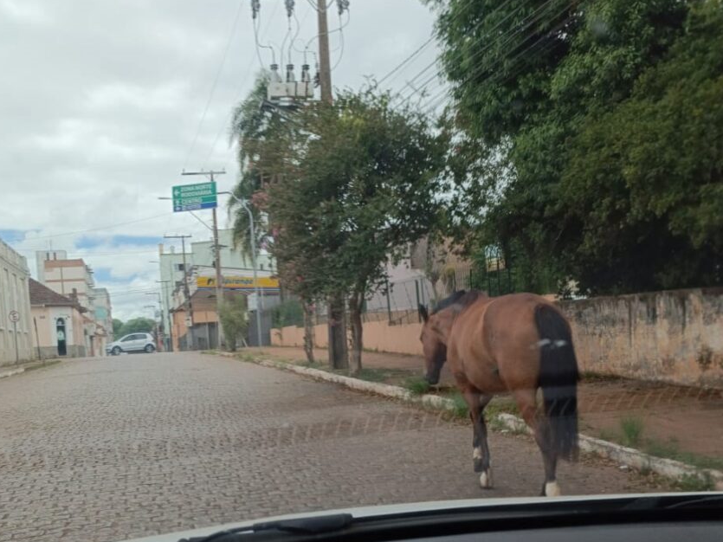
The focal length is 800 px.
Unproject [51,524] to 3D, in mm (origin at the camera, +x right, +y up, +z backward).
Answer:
(-2106, -1721, -5391)

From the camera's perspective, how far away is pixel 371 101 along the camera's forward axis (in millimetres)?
14574

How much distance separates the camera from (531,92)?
537 inches

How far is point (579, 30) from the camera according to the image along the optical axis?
1231 cm

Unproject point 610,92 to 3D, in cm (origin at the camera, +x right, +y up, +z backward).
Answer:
(363, 261, -1177)

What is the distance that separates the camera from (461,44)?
47.0ft

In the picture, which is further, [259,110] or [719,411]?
[259,110]

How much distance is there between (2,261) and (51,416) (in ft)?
98.6

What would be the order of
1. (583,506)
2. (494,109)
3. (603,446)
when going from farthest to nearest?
(494,109) > (603,446) > (583,506)

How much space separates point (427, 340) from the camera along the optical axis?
7631 mm

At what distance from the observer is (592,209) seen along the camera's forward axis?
11.3 metres

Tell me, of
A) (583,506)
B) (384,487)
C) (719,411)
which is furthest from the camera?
(719,411)

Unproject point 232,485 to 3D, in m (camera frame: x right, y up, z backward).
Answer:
(-1.04, -1.73, -6.45)

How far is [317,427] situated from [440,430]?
148cm

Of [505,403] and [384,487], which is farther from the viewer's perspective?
[505,403]

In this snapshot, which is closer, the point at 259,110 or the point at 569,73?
the point at 569,73

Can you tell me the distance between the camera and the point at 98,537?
499cm

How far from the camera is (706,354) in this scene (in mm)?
10128

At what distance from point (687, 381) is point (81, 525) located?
7.97m

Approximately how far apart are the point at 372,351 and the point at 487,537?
21.3m

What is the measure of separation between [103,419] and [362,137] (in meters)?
6.40

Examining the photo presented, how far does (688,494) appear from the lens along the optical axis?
2.87 meters

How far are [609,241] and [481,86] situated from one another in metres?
4.27
